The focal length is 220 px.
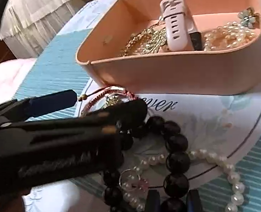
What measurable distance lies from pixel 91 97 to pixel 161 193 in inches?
5.63

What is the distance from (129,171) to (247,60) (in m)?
0.12

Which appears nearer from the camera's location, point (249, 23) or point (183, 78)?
point (183, 78)

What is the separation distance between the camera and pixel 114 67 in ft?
0.60

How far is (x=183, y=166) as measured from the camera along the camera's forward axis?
0.414 ft

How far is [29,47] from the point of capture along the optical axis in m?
1.85

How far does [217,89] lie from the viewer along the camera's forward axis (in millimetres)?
158

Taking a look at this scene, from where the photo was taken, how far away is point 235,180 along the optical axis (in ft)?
0.38

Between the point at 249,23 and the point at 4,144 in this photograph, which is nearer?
the point at 4,144

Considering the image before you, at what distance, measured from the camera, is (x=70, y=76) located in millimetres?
300

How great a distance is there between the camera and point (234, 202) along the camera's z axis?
0.11m

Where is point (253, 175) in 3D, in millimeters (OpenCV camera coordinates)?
(76, 42, 115)

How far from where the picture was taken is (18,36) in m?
1.80

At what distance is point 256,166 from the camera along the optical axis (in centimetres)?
11.7

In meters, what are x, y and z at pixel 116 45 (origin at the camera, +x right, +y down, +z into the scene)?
(-0.019, -0.074, 0.261)

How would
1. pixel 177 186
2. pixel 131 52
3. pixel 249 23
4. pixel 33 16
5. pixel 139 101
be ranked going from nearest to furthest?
pixel 177 186
pixel 139 101
pixel 249 23
pixel 131 52
pixel 33 16

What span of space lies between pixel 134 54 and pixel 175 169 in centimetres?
14.9

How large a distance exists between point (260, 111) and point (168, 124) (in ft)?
0.23

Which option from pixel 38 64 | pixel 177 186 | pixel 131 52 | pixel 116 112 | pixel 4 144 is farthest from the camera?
pixel 38 64

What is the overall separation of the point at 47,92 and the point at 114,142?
0.25m

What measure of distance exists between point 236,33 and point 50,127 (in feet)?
0.59

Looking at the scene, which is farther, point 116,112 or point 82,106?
point 82,106

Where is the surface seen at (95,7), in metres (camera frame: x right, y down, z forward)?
(-0.085, -0.220, 0.446)
